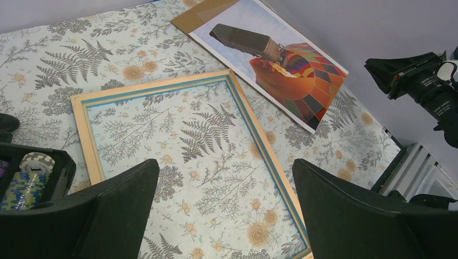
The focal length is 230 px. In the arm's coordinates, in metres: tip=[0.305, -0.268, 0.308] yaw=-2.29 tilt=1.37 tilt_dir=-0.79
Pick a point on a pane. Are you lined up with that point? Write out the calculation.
Pane: pixel (180, 127)
Where the gripper would land if it went straight down: (176, 218)
Error right in the image: about -0.010 m
Error up in the image: about 0.174 m
Image right, in the arm's axes = (cos(yaw), sin(yaw)) = (cos(-2.29), sin(-2.29)) = (-0.659, -0.752)
Image up, in the arm's axes = (-sin(yaw), cos(yaw)) = (0.752, -0.659)
Move = error right * image right + error up * image up = -0.010 * (-0.659, -0.752) + 0.174 * (0.752, -0.659) = (0.137, -0.107) m
New position = tip + move = (0.305, -0.268) + (0.137, -0.107) = (0.442, -0.375) m
Distance to move = sqrt(0.137^2 + (-0.107)^2) = 0.174 m
Lined up (within 0.02 m)? 0.174 >= 0.02, so no
